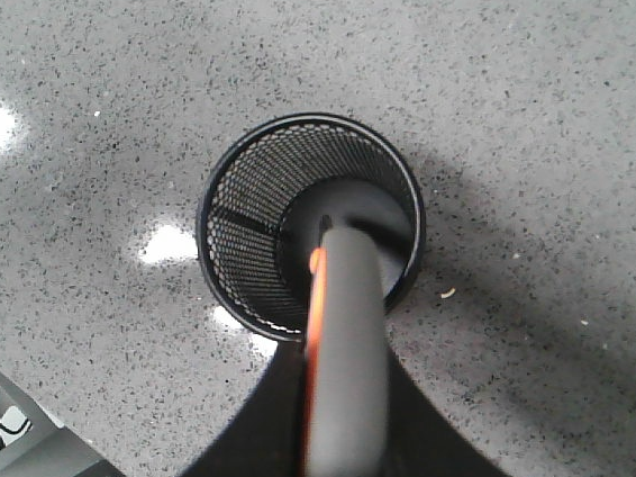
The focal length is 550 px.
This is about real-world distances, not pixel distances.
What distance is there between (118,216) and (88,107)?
7.3cm

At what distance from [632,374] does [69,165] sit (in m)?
0.33

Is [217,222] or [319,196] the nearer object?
[217,222]

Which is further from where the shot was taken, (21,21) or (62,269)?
(21,21)

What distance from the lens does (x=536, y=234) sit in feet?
0.93

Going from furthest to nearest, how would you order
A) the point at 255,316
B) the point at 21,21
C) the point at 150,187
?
the point at 21,21 → the point at 150,187 → the point at 255,316

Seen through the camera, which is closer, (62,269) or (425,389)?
(425,389)

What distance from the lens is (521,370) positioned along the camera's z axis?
0.908 feet

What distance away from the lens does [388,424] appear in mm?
78

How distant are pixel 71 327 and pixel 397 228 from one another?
200 mm

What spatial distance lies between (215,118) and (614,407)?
0.26 metres

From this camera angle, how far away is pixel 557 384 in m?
0.27

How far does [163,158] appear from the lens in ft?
1.09

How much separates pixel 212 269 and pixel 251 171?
48 mm

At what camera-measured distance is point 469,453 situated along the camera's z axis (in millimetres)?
72

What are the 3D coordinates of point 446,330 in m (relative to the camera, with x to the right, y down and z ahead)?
(0.067, 0.048, 0.287)

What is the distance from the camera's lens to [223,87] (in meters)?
0.33

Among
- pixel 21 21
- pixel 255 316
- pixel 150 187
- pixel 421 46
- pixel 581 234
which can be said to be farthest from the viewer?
pixel 21 21

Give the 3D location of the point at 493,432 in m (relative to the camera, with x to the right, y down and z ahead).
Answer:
(0.088, 0.097, 0.276)

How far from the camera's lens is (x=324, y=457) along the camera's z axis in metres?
0.07

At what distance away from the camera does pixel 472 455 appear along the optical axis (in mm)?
72

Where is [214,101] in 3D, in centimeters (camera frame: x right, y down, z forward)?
(-6.2, -8.1, 32.9)
